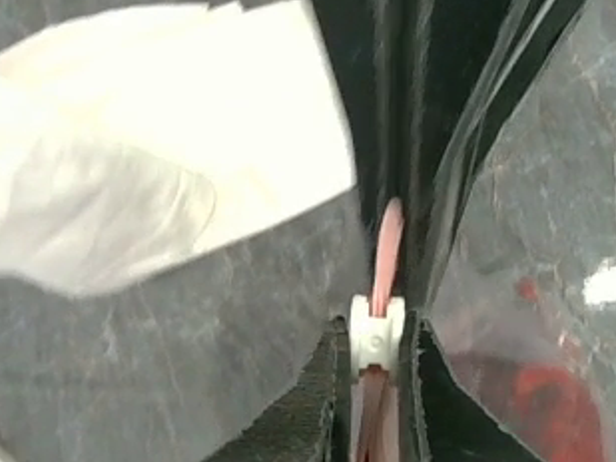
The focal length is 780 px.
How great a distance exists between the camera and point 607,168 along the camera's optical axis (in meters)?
0.448

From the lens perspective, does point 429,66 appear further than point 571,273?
No

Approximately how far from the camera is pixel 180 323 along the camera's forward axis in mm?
507

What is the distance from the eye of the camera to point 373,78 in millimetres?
123

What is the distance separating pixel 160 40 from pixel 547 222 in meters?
0.289

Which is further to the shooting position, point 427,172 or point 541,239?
point 541,239

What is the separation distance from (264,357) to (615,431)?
209 mm

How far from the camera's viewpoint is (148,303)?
0.517 meters

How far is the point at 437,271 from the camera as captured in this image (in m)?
0.150

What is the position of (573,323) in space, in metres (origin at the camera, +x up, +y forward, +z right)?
(-0.053, 0.432, 0.151)

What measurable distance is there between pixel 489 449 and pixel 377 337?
0.165 ft

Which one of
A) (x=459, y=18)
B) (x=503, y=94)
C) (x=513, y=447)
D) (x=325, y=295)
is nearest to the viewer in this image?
(x=513, y=447)

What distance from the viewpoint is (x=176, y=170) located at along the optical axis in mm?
286

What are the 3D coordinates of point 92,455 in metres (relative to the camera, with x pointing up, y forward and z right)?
(-0.140, 0.502, -0.133)

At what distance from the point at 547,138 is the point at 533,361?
13.5 centimetres

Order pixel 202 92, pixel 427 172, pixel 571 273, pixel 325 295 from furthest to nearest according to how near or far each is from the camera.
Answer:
pixel 202 92 > pixel 325 295 > pixel 571 273 > pixel 427 172

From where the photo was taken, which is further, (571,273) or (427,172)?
(571,273)

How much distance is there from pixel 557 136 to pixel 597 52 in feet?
0.197

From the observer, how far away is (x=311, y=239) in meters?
0.494

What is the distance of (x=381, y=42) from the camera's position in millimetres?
118

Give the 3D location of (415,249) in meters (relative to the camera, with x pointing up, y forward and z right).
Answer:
(-0.003, 0.141, 0.020)

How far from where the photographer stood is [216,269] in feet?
1.670

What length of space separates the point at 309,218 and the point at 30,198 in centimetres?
26.9
